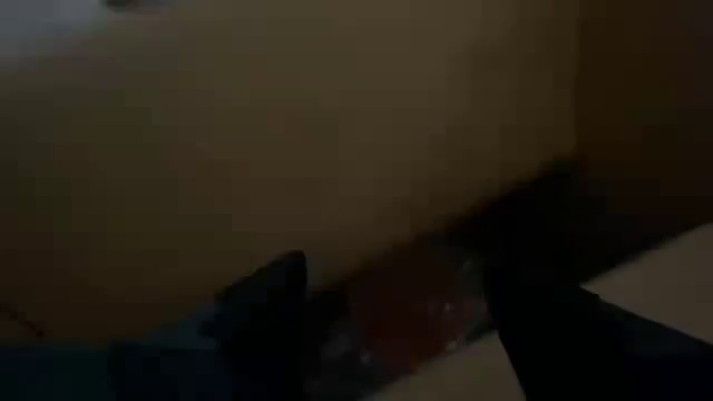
(1) I'd like the distance from the camera to the spot at pixel (217, 322).
1. 0.038 m
2. 0.060 m
Solution: 2
(2) Which of the spot at pixel (244, 318) and the spot at pixel (47, 352) is the camera farther from?
1. the spot at pixel (244, 318)
2. the spot at pixel (47, 352)
Solution: 1
(3) What's the depth to the spot at pixel (130, 364)?
1. 0.076 m
2. 0.050 m
3. 0.033 m
4. 0.116 m
Solution: 3
